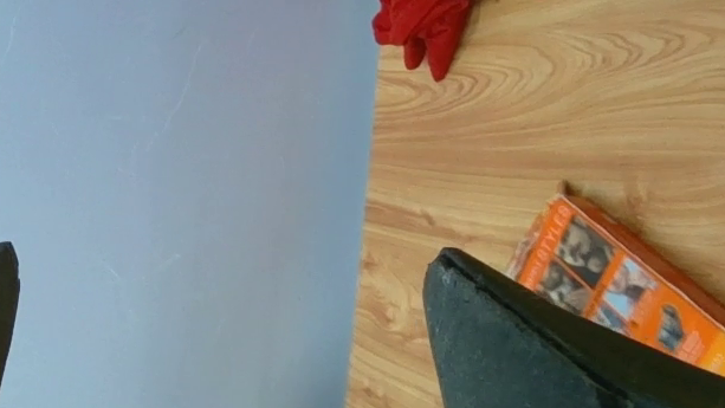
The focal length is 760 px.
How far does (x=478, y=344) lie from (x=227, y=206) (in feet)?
2.17

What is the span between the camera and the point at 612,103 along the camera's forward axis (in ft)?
1.67

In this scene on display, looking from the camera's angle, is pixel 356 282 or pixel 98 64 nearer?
pixel 98 64

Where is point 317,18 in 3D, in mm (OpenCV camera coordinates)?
(-48, -192, 787)

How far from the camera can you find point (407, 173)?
2.315 feet

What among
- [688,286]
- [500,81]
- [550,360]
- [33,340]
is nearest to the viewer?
[550,360]

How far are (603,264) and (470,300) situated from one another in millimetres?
368

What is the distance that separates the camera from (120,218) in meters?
0.71

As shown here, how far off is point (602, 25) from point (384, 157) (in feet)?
0.87

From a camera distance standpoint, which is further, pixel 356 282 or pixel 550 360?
pixel 356 282

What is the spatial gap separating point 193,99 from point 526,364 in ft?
2.19

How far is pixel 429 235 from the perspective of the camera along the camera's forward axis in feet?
2.20

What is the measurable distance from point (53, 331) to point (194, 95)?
267mm

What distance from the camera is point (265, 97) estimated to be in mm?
770

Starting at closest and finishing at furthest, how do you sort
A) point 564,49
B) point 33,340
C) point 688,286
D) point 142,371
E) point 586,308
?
point 688,286, point 586,308, point 564,49, point 33,340, point 142,371

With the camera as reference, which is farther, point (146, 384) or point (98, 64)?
point (146, 384)

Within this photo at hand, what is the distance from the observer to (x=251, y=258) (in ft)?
2.56

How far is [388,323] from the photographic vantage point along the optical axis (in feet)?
2.35

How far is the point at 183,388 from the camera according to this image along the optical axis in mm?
763

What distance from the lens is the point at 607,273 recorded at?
1.547 feet

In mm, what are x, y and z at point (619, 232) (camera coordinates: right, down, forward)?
(145, 16, 478)

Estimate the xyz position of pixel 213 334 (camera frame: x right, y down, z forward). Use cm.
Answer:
(-15.3, 13.3, 77.2)

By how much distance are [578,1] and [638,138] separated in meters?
0.11
